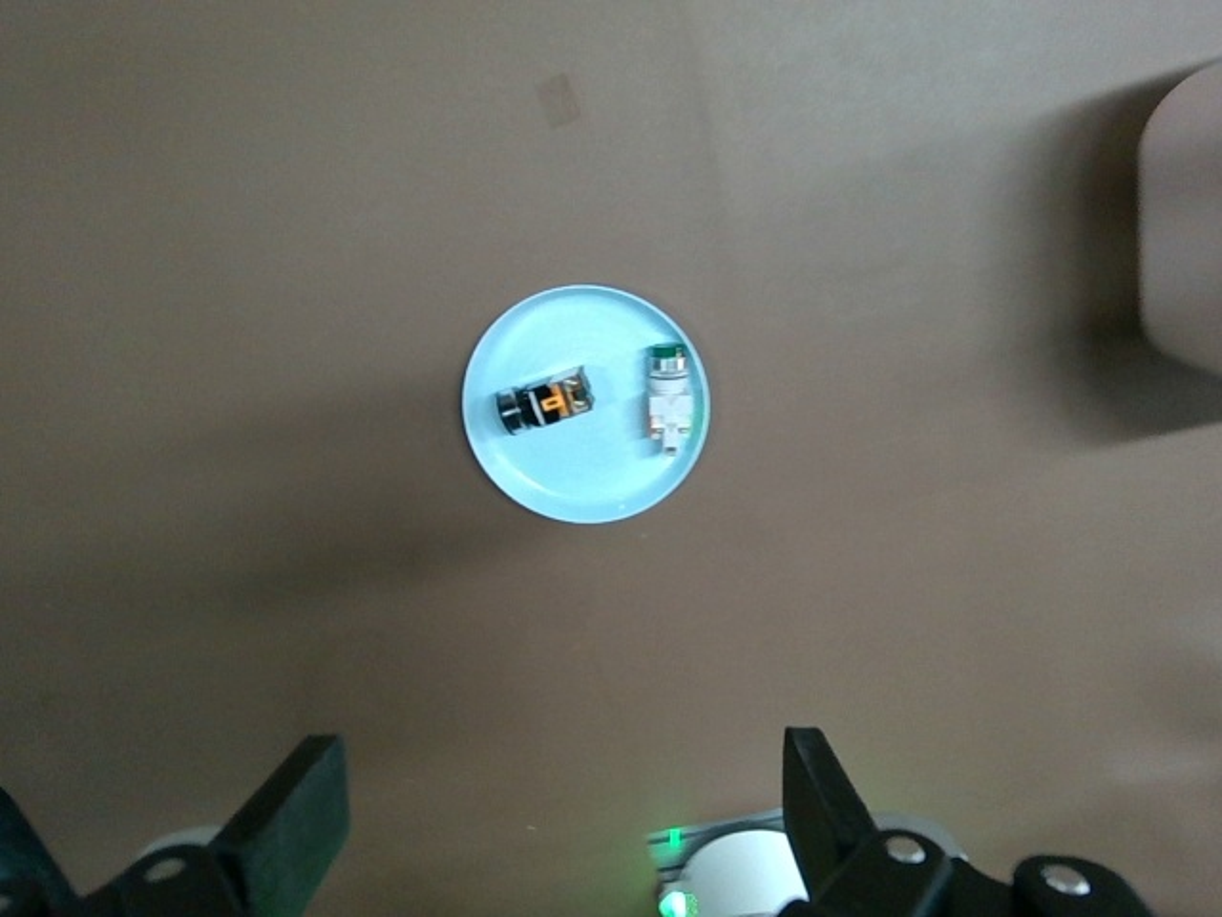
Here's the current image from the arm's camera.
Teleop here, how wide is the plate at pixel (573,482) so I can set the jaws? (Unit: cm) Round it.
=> 19
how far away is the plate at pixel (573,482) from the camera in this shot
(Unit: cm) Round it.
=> 59
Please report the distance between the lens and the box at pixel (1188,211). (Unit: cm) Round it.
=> 45
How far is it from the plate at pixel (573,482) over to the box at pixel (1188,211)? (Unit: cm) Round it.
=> 44
